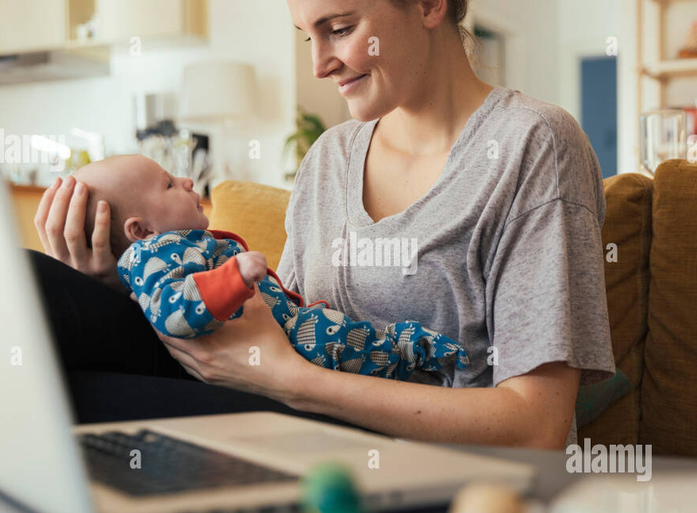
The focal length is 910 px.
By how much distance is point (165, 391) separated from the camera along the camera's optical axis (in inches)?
33.5

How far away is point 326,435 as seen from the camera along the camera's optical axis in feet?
1.99

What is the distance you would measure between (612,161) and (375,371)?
802 centimetres

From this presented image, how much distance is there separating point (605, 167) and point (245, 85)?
16.7 feet

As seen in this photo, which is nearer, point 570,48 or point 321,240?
point 321,240

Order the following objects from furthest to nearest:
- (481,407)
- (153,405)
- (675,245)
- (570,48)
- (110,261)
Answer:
(570,48)
(675,245)
(110,261)
(481,407)
(153,405)

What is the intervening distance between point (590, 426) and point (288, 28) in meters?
3.71

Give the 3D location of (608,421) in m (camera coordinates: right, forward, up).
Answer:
(0.43, 1.50, -0.27)

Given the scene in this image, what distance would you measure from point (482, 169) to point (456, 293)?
17 centimetres

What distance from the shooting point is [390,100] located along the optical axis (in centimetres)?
131

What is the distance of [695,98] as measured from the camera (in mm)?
5770

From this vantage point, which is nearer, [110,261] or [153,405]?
[153,405]

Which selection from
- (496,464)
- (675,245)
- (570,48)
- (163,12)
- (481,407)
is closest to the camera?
(496,464)

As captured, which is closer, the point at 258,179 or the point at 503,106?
the point at 503,106

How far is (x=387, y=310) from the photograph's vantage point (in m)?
1.27

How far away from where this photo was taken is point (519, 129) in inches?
47.5

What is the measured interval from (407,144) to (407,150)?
0.04 ft

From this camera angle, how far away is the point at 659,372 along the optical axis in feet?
4.87

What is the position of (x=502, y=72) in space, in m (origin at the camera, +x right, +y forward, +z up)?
(1.36, 8.11, 1.62)

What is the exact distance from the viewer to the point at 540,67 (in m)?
8.59

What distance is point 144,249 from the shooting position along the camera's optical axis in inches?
43.2

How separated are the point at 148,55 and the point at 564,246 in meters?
4.58

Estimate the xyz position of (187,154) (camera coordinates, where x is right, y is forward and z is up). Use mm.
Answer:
(-839, 4831, 532)
